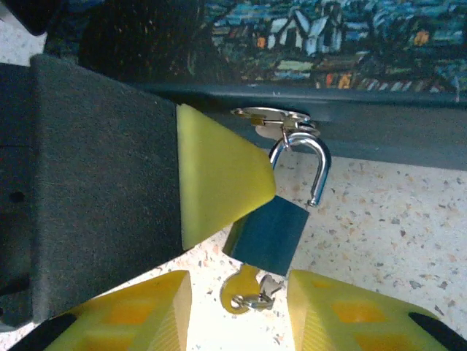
Relative to where the gripper currently aims, the padlock at [263, 239] lies 9 millimetres right and 5 millimetres up.
